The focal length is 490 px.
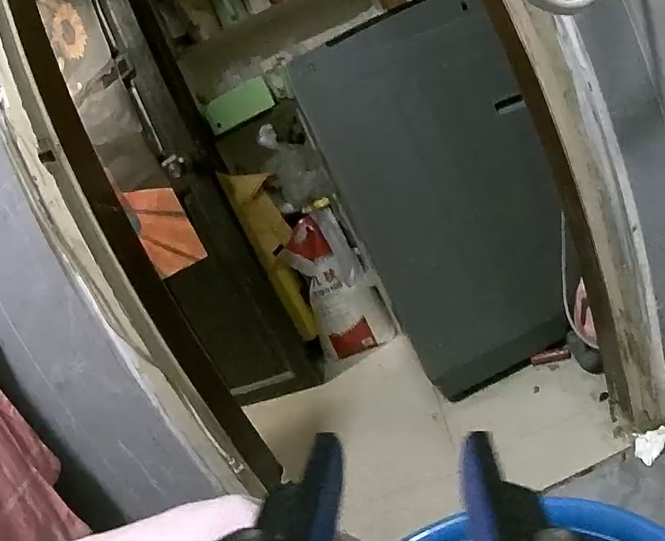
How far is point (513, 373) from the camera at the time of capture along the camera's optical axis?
109.1cm

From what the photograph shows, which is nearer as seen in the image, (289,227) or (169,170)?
(169,170)

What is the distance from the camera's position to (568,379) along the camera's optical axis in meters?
0.962

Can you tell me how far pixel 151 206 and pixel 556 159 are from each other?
116.2 cm

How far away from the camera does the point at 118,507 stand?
745 millimetres

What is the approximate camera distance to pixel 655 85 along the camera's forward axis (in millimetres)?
516

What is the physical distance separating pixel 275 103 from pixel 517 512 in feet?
5.581

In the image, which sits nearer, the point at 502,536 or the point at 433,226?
the point at 502,536

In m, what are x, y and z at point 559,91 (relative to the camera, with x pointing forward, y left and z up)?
(0.565, -0.292, 0.248)

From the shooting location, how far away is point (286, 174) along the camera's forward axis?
160.3 cm

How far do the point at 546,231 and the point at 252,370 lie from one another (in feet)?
3.372

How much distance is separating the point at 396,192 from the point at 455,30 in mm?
364

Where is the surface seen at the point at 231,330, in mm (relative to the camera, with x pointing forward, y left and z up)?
(1530, 326, -186)

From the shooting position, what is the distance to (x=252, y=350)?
154.7 cm

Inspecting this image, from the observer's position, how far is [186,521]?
0.957ft

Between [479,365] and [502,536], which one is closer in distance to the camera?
[502,536]

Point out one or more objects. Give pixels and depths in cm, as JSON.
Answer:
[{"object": "white paper scrap", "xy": [651, 443], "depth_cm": 65.8}]

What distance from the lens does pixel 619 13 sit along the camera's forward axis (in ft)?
1.637
